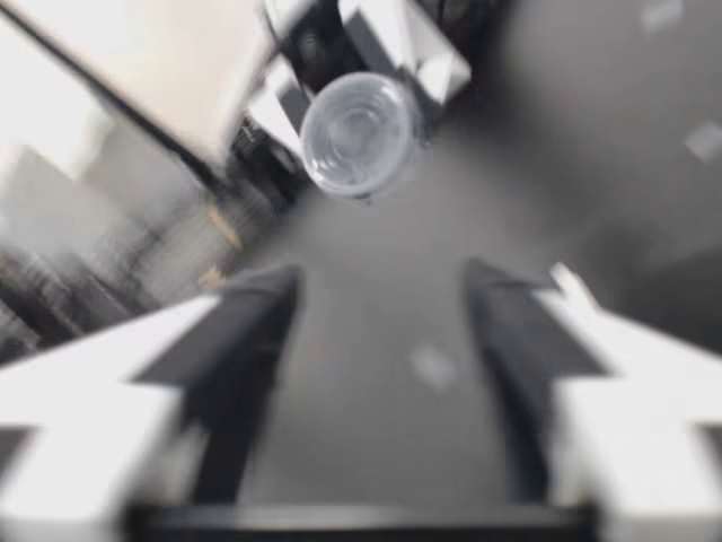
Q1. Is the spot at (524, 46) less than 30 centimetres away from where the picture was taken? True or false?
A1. False.

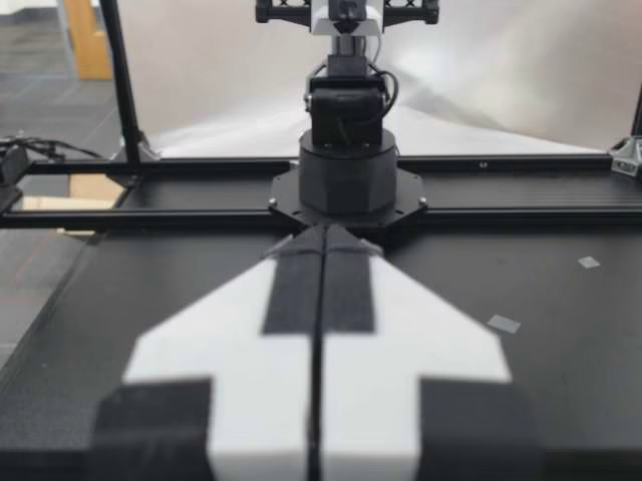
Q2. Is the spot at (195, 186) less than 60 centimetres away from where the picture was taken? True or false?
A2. False.

